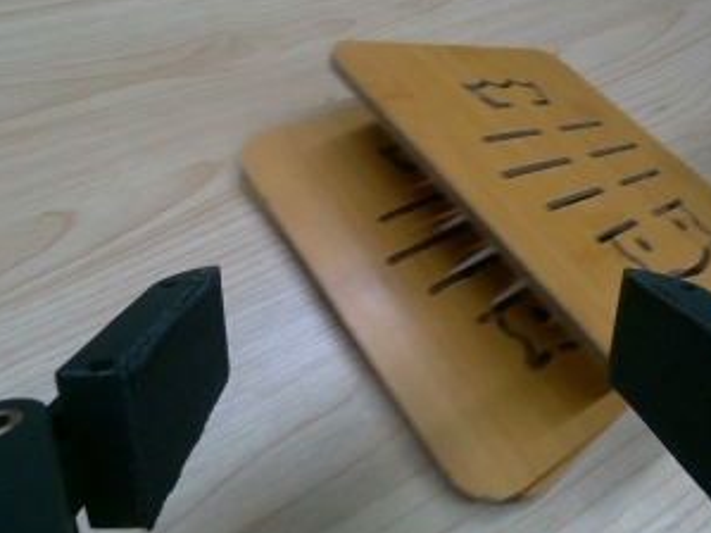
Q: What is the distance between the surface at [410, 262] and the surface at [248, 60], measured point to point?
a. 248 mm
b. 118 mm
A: b
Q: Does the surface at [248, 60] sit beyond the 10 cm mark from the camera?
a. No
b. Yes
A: b
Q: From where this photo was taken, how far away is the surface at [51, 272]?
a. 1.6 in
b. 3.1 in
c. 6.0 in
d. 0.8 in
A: c
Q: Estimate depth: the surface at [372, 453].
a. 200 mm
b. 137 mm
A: b
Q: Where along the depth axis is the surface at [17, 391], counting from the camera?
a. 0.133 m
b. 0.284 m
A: a
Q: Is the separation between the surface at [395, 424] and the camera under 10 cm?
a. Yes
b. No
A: b
